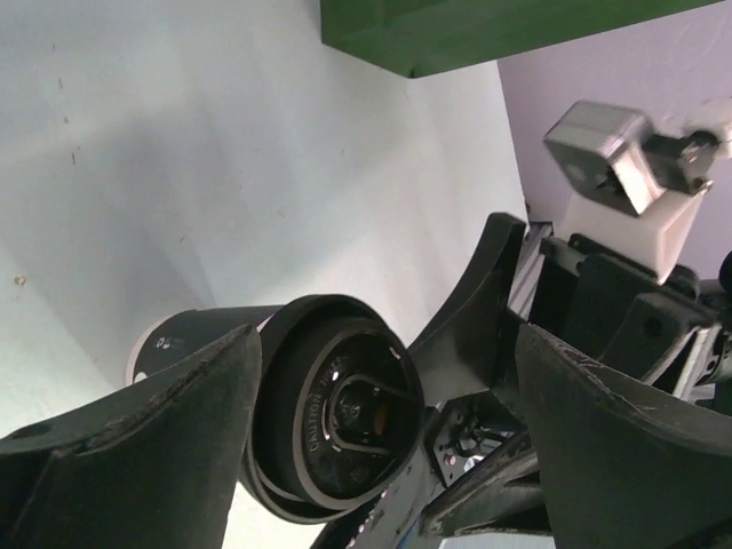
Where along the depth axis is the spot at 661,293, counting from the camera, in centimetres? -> About 17.7 centimetres.
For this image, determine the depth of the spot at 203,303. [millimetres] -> About 272 millimetres.
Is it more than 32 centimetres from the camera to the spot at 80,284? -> No.
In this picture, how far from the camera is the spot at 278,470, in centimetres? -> About 16.2 centimetres.
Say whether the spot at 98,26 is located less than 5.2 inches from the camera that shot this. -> No.
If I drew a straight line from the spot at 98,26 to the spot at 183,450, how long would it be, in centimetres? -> About 21.3 centimetres.
